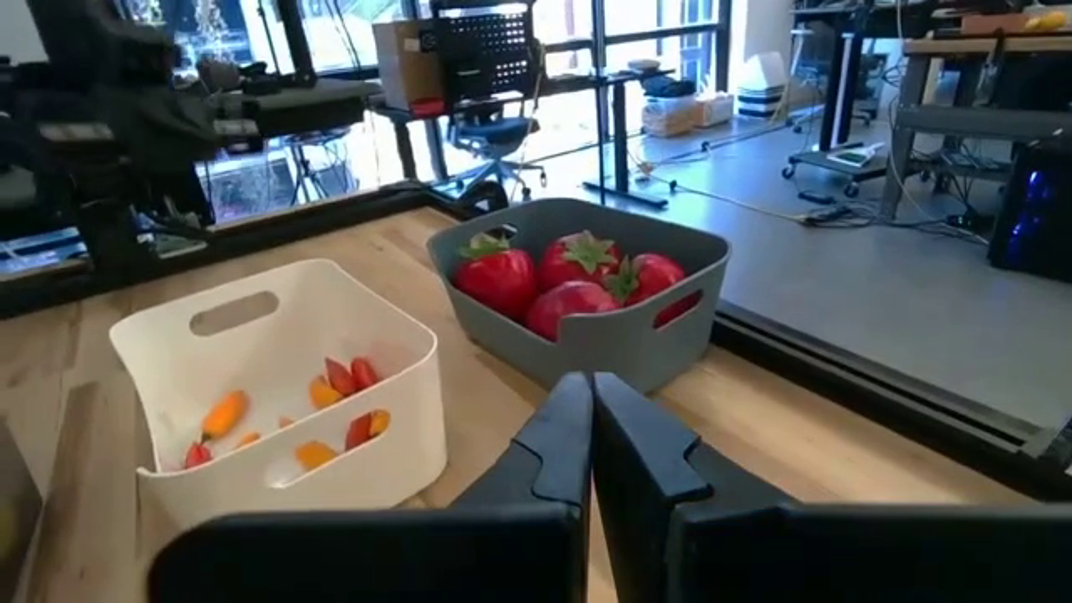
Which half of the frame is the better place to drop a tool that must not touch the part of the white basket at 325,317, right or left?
right
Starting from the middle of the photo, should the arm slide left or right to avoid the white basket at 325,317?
right
